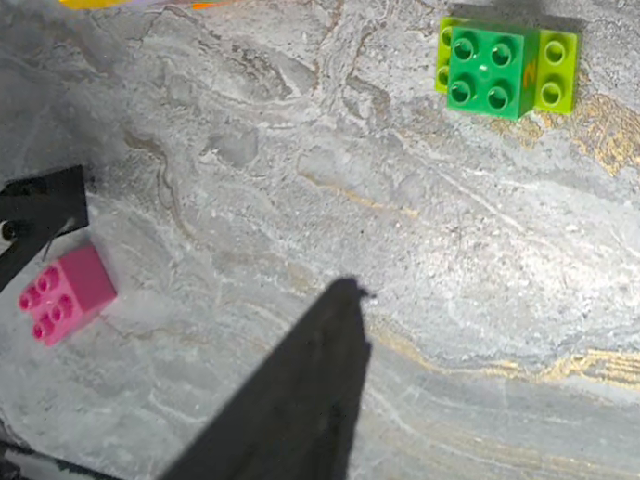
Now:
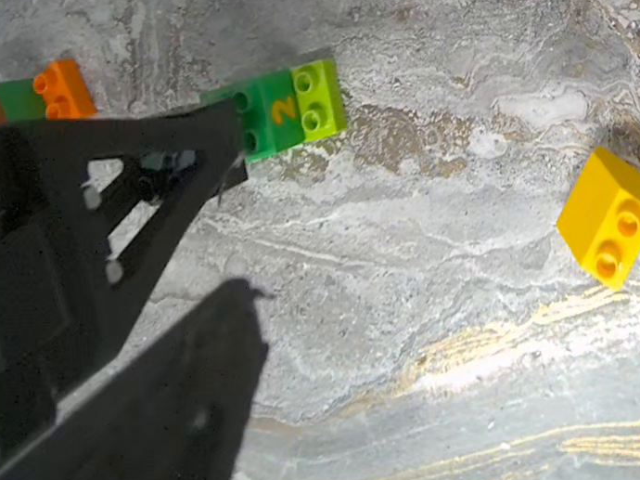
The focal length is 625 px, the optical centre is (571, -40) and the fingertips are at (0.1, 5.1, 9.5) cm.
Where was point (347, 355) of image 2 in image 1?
[504, 321]
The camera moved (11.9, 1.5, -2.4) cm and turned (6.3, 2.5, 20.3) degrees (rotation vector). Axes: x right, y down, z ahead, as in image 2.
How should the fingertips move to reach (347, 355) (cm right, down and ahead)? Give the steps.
In image 1: (504, 321)
Lens distortion: small
With the camera's turn undone = (504, 321) rotated by (-6.3, -2.5, -20.3) degrees = (623, 424)
Disparity in x = 623 - 347 = 276 px
Pixels from centre = 623 - 571 = 52 px
Depth = (focal length × move right - pixels from centre × move ahead) / disparity = (625 × 11.9 - 52 × (-2.4)) / 276 = (7437.5 - (-124.8)) / 276 = 7562.3 / 276 = 27.4 cm
Right of the camera ≈ -9.8 cm
Down from the camera ≈ 16.2 cm
From the fingertips = (right, down, depth) - fingertips = (-9.8, 16.2, 27.4) - (0.1, 5.1, 9.5) = (-9.9, 11.1, 17.9) cm
Between the fingers? no
